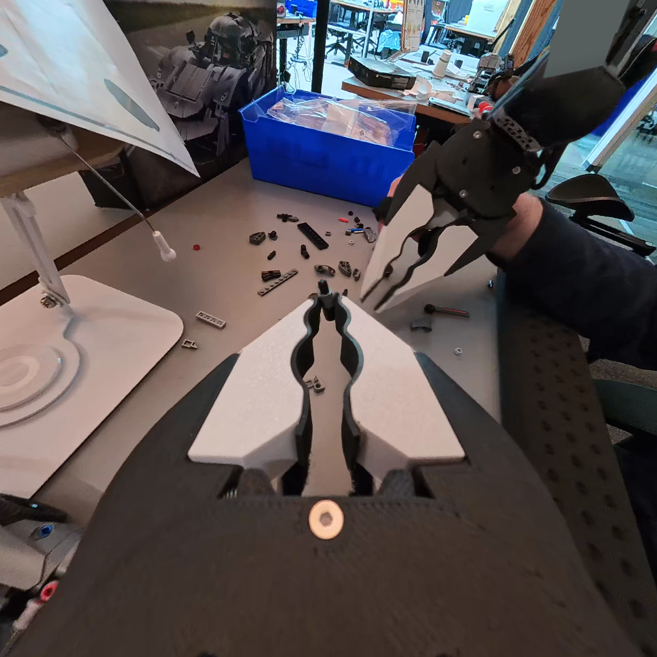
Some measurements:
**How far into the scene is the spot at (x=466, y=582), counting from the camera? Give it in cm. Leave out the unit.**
4.2

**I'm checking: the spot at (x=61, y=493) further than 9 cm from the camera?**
yes

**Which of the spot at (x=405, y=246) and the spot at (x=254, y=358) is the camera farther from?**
spot at (x=405, y=246)

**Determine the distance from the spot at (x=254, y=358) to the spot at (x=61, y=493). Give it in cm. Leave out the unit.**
21.5

